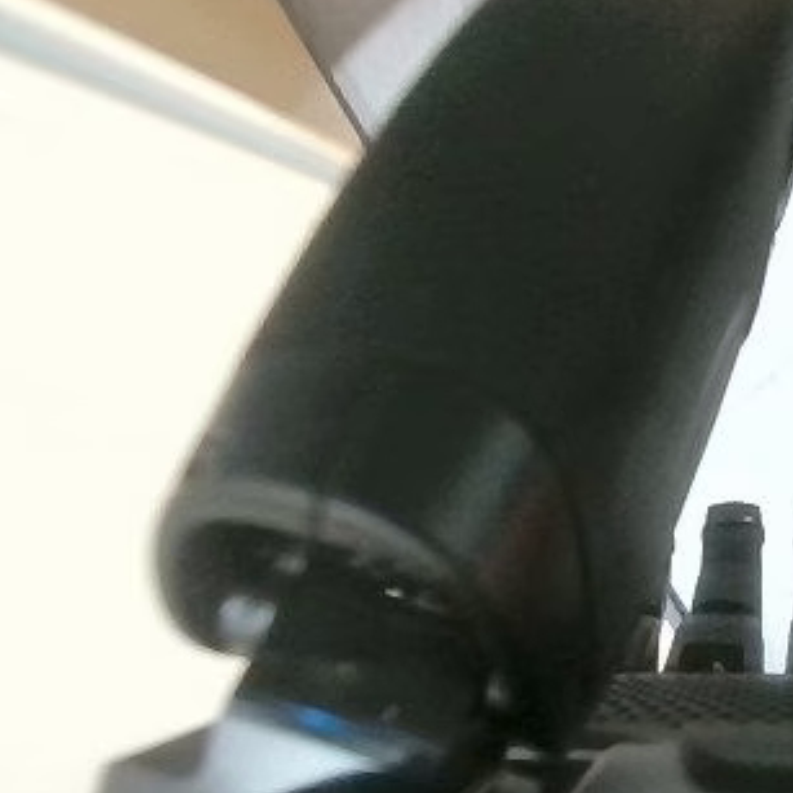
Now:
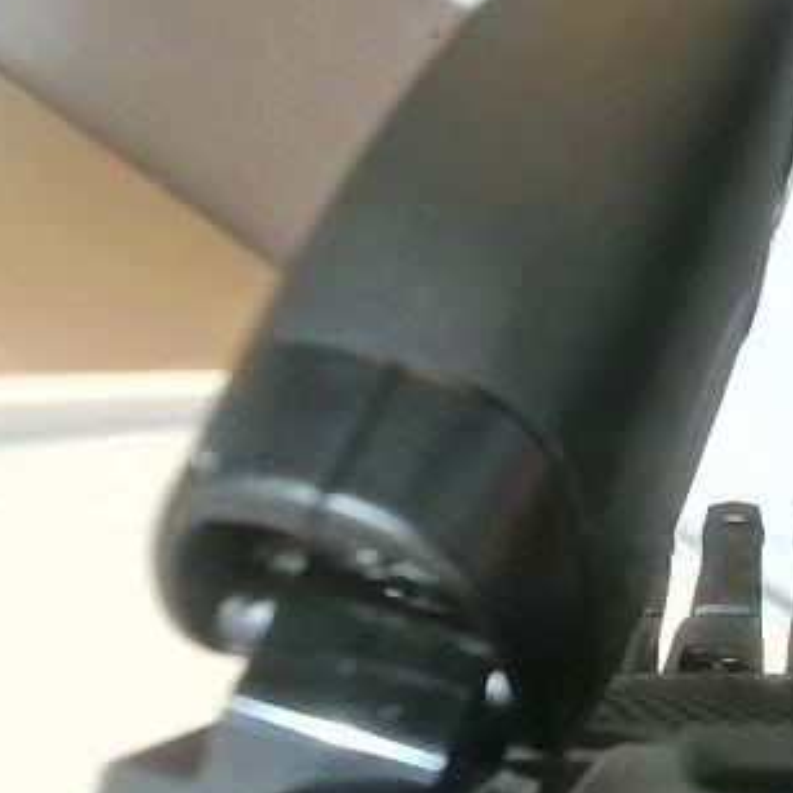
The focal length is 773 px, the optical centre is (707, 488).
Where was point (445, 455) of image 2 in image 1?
on the gripper
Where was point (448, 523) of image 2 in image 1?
on the gripper
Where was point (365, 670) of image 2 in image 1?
on the gripper
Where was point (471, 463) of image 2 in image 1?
on the gripper
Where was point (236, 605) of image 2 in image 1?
on the gripper
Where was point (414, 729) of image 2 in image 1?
on the gripper
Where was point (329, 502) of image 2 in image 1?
on the gripper
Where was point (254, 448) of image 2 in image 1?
on the gripper
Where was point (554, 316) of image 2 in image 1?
on the gripper
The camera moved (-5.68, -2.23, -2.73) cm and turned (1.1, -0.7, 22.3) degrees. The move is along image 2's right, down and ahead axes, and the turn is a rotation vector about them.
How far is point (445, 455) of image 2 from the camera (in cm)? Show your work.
Same point in image 1: it moves with the camera, so can't triangulate
Depth ≈ 4.8 cm
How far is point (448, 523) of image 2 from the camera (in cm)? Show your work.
Same point in image 1: it moves with the camera, so can't triangulate
Depth ≈ 4.7 cm
